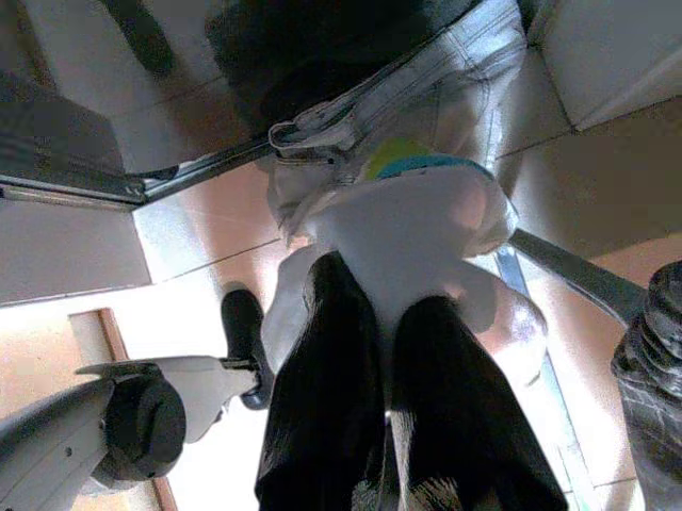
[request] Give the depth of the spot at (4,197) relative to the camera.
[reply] It's about 505 millimetres away.
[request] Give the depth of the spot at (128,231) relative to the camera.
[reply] It's about 696 millimetres away.
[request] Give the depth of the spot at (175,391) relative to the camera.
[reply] It's about 378 millimetres away.
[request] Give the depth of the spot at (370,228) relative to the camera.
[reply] It's about 96 millimetres away.
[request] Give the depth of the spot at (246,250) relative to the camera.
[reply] It's about 676 millimetres away.
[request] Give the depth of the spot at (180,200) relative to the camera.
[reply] It's about 700 millimetres away.
